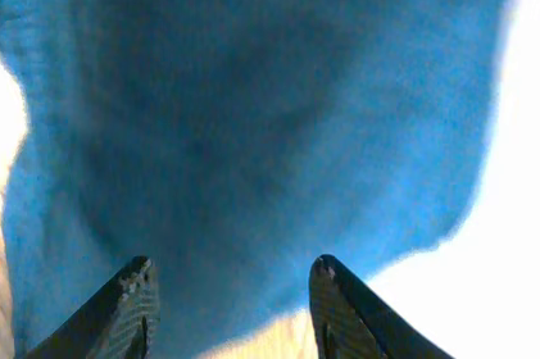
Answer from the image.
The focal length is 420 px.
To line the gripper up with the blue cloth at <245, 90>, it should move 0.5 cm right and 0.1 cm up.
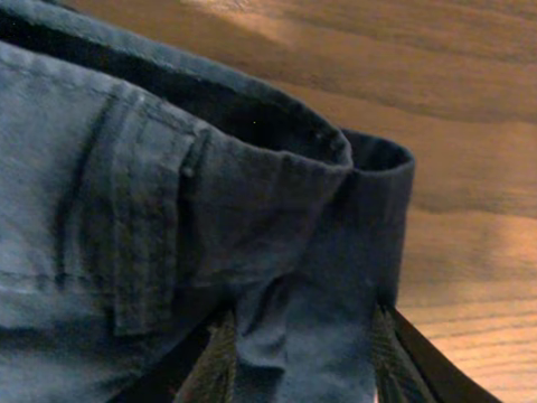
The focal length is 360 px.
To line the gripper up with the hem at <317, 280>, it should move 0.4 cm right and 1.0 cm up.
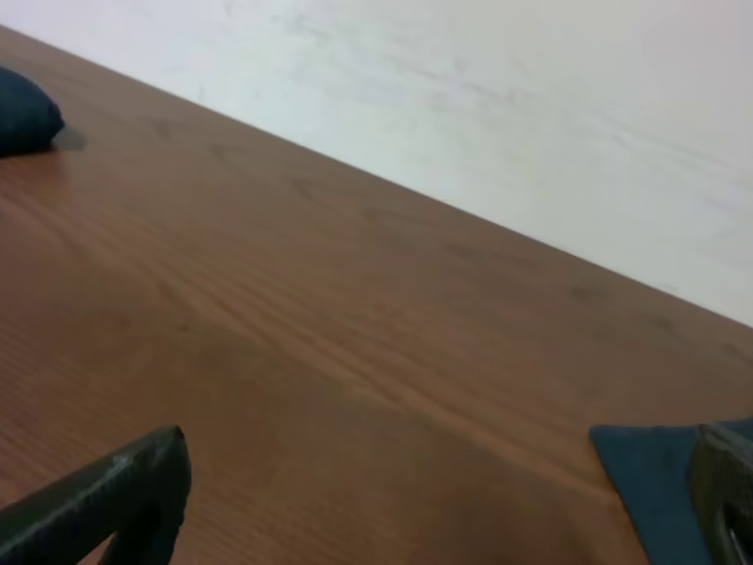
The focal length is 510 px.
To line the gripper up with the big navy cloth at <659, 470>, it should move 14.9 cm right and 18.4 cm down.
